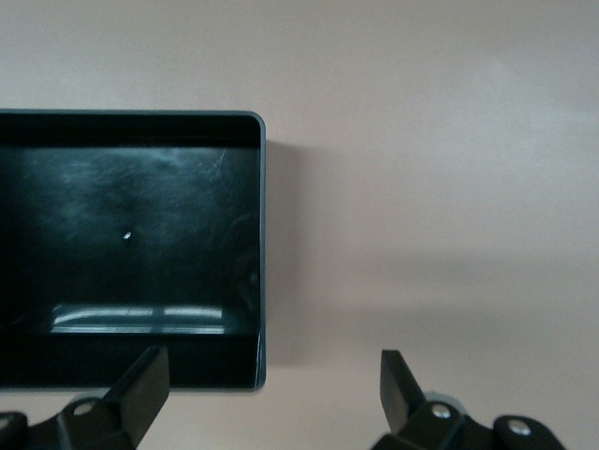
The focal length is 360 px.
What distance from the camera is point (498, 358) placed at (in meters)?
0.422

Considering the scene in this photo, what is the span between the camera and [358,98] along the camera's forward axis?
1.255ft

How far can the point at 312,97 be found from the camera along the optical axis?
381 millimetres

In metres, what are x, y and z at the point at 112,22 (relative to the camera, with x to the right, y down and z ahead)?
(-0.194, -0.210, 0.368)

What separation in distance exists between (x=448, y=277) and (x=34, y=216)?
464 mm

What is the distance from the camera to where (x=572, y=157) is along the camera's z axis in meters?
0.394

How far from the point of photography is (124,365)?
35.6 centimetres

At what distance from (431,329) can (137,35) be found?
0.452 meters

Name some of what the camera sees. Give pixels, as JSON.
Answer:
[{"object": "box", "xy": [258, 234]}]

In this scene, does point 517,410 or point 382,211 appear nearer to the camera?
point 382,211

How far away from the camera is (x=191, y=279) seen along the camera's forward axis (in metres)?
0.403

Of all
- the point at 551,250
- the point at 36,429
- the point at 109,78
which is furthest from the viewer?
the point at 551,250

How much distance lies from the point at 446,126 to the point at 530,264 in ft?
0.607

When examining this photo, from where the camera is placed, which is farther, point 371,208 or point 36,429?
point 371,208

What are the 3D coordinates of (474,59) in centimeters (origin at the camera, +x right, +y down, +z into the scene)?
(18.3, -17.6, 37.9)

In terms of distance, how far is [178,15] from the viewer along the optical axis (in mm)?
369

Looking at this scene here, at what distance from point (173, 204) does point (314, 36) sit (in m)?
0.232

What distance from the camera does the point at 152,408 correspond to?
0.133 m
